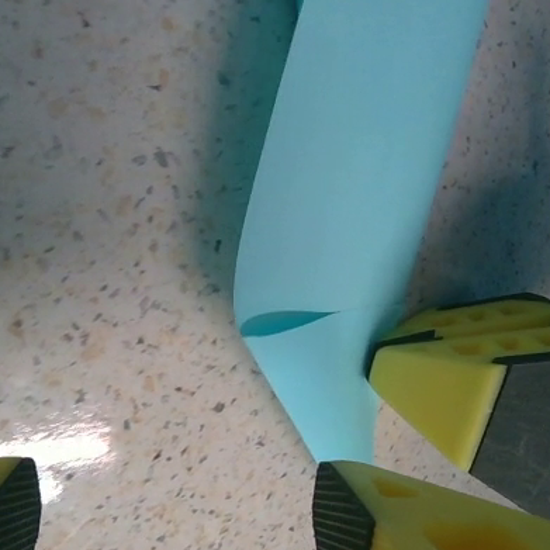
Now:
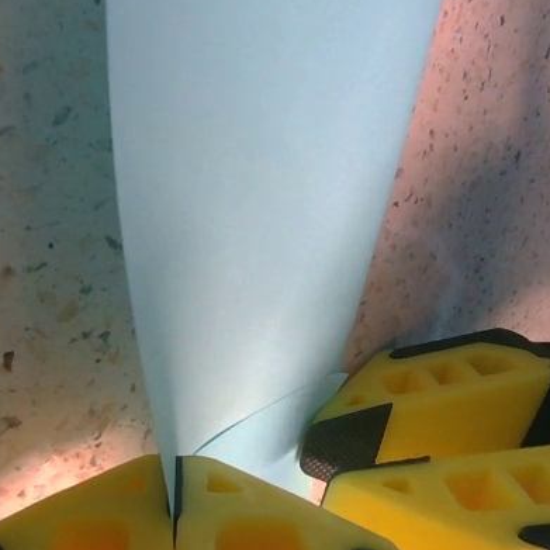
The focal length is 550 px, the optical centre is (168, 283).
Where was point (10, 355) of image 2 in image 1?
[219, 242]
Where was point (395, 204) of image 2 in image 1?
[444, 187]
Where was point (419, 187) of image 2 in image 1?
[461, 178]
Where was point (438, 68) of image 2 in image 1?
[470, 93]
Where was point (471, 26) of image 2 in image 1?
[492, 67]
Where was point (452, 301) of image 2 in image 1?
[491, 275]
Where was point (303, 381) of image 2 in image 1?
[384, 307]
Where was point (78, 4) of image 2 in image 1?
[269, 42]
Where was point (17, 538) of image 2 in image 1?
on the gripper
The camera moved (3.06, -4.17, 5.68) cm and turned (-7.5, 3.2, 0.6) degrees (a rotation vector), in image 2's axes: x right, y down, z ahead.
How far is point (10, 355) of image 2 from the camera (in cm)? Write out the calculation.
In image 1: (219, 242)
Lens distortion: small
Corrected for the turn = (219, 242) rotated by (7.5, -3.2, -0.6) degrees = (188, 168)
Parallax in y = 168 - 355 = -187 px
Pixels from centre = 168 - 283 = -115 px
Depth = (focal length * move down - pixels from centre * move ahead) / parallax = (550 * (-4.17) - (-115) * 5.68) / (-187) = (-2293.5 - (-653.2)) / (-187) = -1640.3 / (-187) = 8.8 cm
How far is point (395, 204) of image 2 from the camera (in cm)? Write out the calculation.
In image 1: (444, 187)
Lens distortion: small
Corrected for the turn = (444, 187) rotated by (7.5, -3.2, -0.6) degrees = (413, 111)
Parallax in y = 111 - 204 = -93 px
Pixels from centre = 111 - 283 = -172 px
Depth = (focal length * move down - pixels from centre * move ahead) / parallax = (550 * (-4.17) - (-172) * 5.68) / (-93) = (-2293.5 - (-976.96)) / (-93) = -1316.54 / (-93) = 14.2 cm
